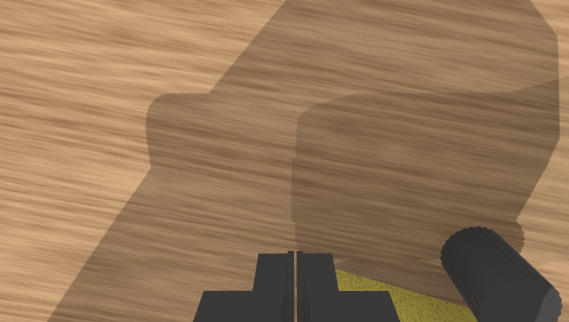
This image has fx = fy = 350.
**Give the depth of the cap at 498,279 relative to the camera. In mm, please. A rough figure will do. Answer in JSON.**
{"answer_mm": 100}

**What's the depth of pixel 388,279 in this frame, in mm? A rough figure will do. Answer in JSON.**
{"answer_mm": 134}

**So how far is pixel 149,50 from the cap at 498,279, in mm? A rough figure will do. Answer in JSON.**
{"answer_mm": 127}

